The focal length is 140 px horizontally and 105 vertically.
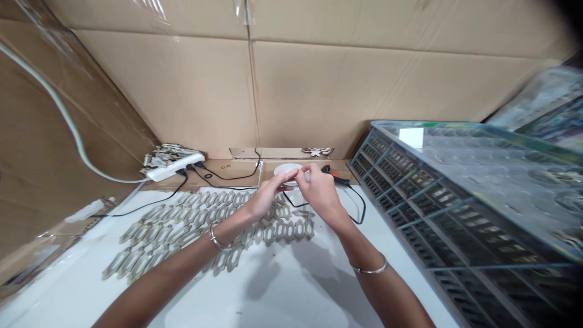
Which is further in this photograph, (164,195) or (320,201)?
(164,195)

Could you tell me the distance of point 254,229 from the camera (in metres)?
0.353

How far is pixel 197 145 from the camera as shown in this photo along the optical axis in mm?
532

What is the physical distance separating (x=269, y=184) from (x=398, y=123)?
0.506 metres

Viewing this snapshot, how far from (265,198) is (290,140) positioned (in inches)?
14.66

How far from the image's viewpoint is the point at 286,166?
51.0 centimetres

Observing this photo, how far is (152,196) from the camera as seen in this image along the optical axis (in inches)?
16.76

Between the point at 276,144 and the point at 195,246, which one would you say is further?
the point at 276,144

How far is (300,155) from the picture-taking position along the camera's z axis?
2.156ft

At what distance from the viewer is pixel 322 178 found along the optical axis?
24.5 cm

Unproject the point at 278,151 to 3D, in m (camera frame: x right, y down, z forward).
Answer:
(-0.033, -0.074, 0.684)

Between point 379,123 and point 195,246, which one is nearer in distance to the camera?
point 195,246

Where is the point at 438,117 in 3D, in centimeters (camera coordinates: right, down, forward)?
(51.2, -20.2, 47.8)

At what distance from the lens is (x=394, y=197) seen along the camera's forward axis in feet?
1.242

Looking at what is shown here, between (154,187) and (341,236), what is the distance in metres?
0.563

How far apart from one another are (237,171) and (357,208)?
43.0 cm

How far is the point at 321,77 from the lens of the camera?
368 millimetres

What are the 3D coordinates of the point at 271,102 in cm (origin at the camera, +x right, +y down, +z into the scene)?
(-4.0, -23.4, 41.4)

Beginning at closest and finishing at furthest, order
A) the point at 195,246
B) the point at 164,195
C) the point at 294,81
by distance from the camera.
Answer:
the point at 195,246
the point at 294,81
the point at 164,195

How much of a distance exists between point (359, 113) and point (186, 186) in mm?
636

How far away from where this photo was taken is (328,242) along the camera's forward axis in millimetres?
336

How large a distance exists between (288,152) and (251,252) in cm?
50.3

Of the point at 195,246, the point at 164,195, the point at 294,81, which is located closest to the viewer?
the point at 195,246
